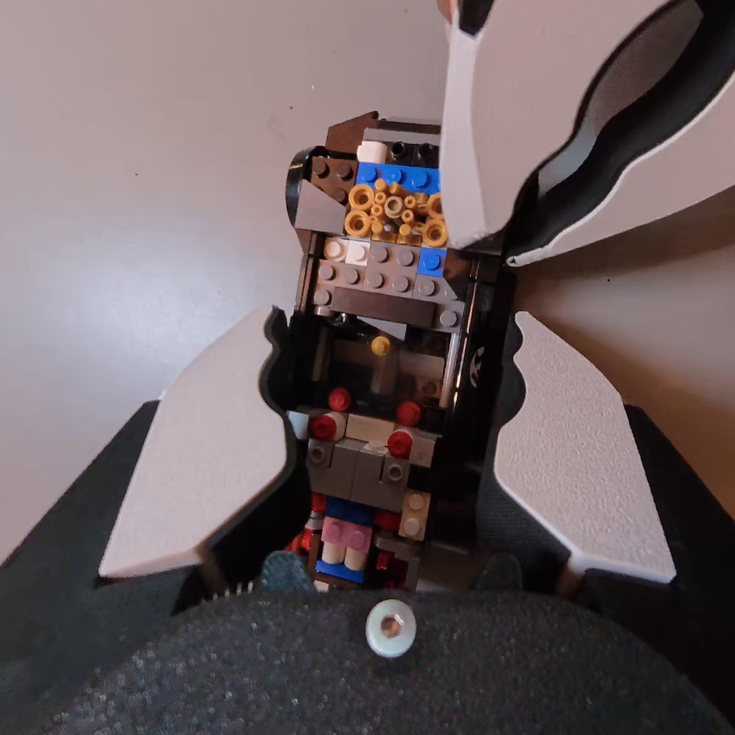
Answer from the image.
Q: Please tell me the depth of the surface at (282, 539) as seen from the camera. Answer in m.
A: 0.076m
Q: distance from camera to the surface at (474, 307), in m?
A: 0.117m
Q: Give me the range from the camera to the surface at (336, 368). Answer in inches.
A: 5.8in
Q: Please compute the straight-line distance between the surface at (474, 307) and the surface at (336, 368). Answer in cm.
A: 5.4cm
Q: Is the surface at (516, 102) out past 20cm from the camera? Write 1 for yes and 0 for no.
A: 0
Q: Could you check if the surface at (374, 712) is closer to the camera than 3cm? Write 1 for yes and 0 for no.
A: 0
